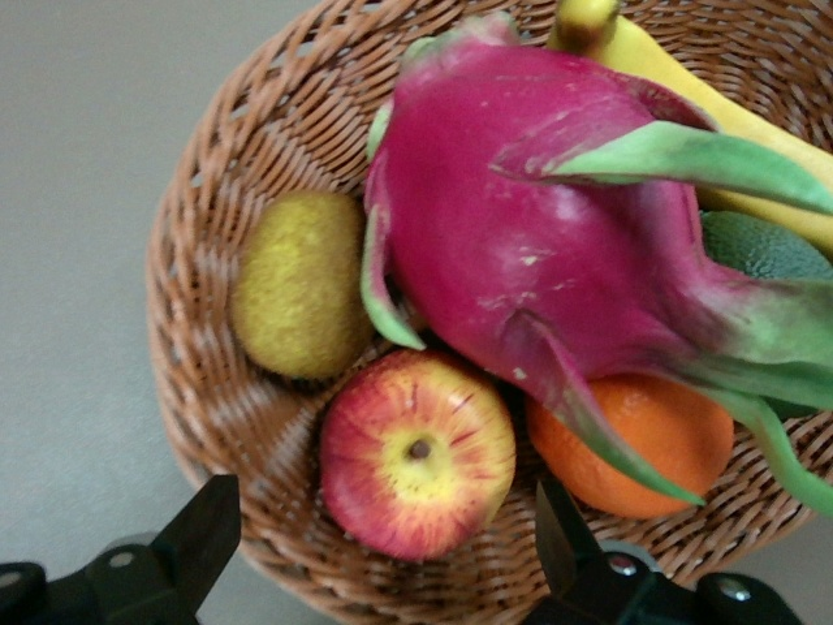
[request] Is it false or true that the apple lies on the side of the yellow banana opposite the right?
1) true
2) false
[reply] 1)
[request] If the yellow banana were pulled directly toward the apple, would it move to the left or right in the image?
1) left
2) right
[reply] 1)
